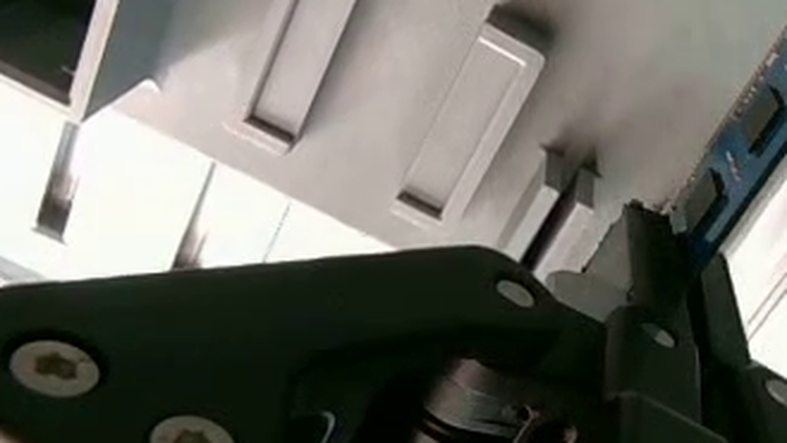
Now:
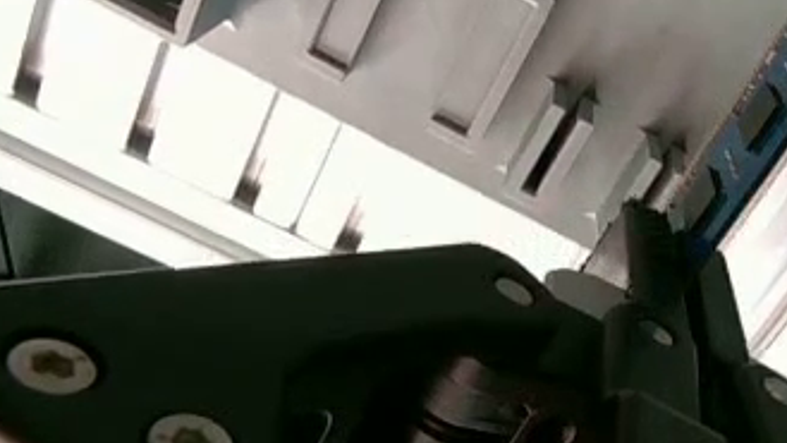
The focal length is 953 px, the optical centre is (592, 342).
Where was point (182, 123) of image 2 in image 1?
[102, 199]
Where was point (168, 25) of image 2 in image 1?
[60, 94]
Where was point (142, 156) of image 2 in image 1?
[57, 235]
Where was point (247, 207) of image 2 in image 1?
hidden
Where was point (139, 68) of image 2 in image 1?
[47, 134]
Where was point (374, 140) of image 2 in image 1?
[331, 217]
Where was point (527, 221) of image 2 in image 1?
hidden
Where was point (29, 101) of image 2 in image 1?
out of view
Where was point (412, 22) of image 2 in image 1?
[373, 82]
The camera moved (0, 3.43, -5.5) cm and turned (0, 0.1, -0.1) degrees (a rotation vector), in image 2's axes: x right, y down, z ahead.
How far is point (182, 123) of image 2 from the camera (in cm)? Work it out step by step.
Same point in image 1: (102, 199)
Lens distortion: small
With the camera's turn undone = (102, 199) rotated by (0, -0.1, 0.1) degrees = (100, 198)
Disparity in x = 100 - 182 = -82 px
Pixels from centre = 100 - 592 = -492 px
Depth = (focal length * move right - pixels from centre * move ahead) / disparity = (953 * 0 - (-492) * (-5.5)) / (-82) = (0 - 2706) / (-82) = -2706 / (-82) = 33.0 cm
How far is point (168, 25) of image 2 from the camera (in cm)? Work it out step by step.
Same point in image 1: (60, 94)
Lens distortion: small
With the camera's turn undone = (60, 94) rotated by (0, -0.1, 0.1) degrees = (58, 93)
Disparity in x = 58 - 168 = -110 px
Pixels from centre = 58 - 592 = -534 px
Depth = (focal length * move right - pixels from centre * move ahead) / disparity = (953 * 0 - (-534) * (-5.5)) / (-110) = (0 - 2937) / (-110) = -2937 / (-110) = 26.7 cm
